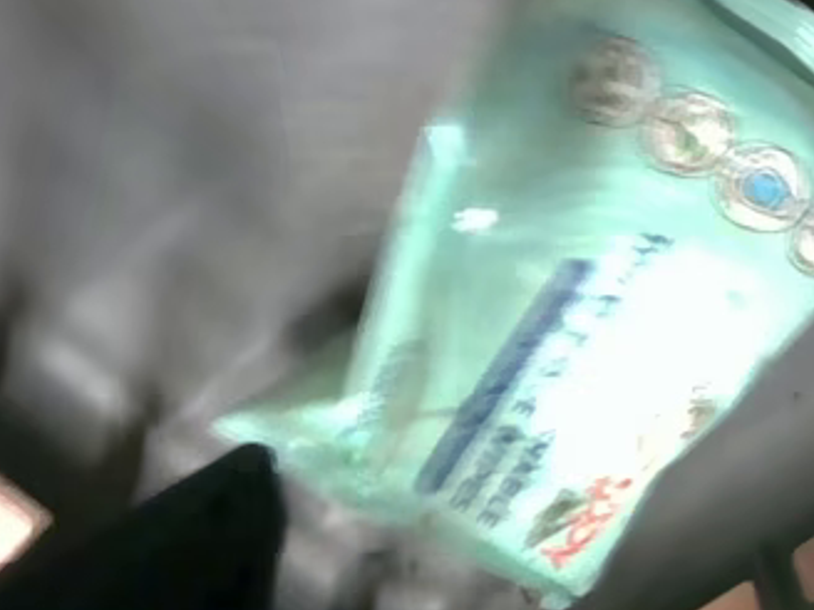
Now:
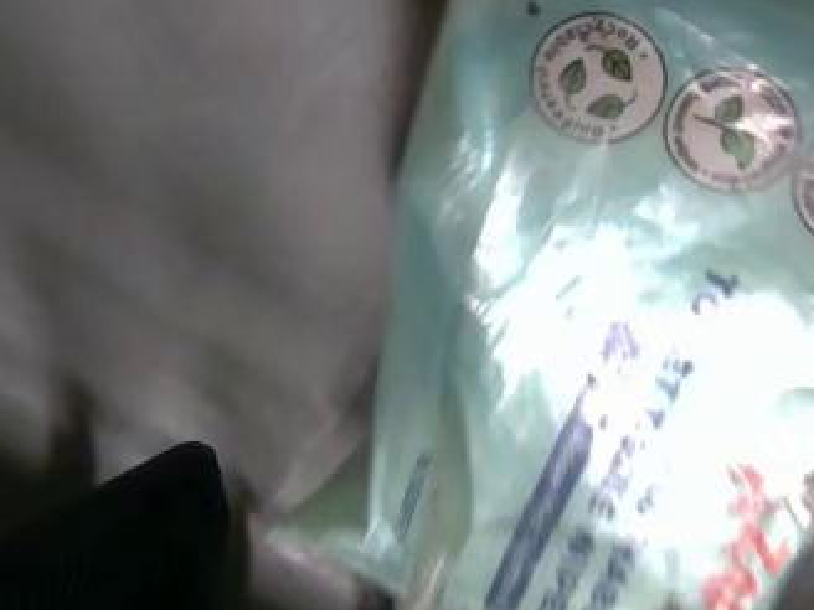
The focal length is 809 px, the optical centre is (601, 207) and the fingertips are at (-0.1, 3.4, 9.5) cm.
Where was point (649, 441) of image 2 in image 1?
[573, 356]
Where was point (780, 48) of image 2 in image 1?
[731, 86]
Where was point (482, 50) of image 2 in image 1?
[539, 48]
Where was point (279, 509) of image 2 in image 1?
[187, 425]
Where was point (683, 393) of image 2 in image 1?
[611, 320]
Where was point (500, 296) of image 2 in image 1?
[493, 226]
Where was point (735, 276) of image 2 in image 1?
[664, 236]
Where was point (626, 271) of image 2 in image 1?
[590, 221]
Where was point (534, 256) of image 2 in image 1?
[526, 200]
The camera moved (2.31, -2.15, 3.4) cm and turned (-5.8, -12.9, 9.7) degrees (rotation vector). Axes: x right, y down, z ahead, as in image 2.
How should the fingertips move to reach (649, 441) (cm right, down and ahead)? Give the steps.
Match in image 1: (573, 356)
Lens distortion: small
Corrected for the turn = (573, 356) rotated by (5.8, 12.9, -9.7) degrees = (774, 262)
Shift in y = 262 − 441 = -179 px
Pixels from centre = 262 − 207 = 55 px
Depth = (focal length × move down − pixels from centre × move ahead) ÷ shift = (809 × (-2.15) − 55 × 3.4) ÷ (-179) = (-1739.35 − 187) ÷ (-179) = -1926.35 ÷ (-179) = 10.8 cm
Right of the camera = (x − centre x) × depth ÷ focal length = (649 − 601) × 10.8 ÷ 809 = 0.6 cm
Down from the camera = (y − centre y) × depth ÷ focal length = (441 − 207) × 10.8 ÷ 809 = 3.1 cm
Offset = (right, down, depth) − fingertips = (0.6, 3.1, 10.8) − (-0.1, 3.4, 9.5) = (0.7, -0.3, 1.3) cm
Would closing now pinch that exact spot? maybe
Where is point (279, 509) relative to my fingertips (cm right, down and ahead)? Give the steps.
Match in image 1: (187, 425)
Lens distortion: small
Corrected for the turn = (187, 425) rotated by (5.8, 12.9, -9.7) degrees = (433, 371)
Shift in x = 433 − 279 = 154 px
Pixels from centre = 433 − 601 = -168 px
Depth = (focal length × move right − pixels from centre × move ahead) ÷ shift = (809 × 2.31 − (-168) × 3.4) ÷ 154 = (1868.79 − (-571.2)) ÷ 154 = 2439.99 ÷ 154 = 15.8 cm
Right of the camera ≈ -6.4 cm
Down from the camera ≈ 6.0 cm
Offset = (right, down, depth) − fingertips = (-6.4, 6.0, 15.8) − (-0.1, 3.4, 9.5) = (-6.3, 2.6, 6.3) cm
Would closing now pinch that exact spot? no
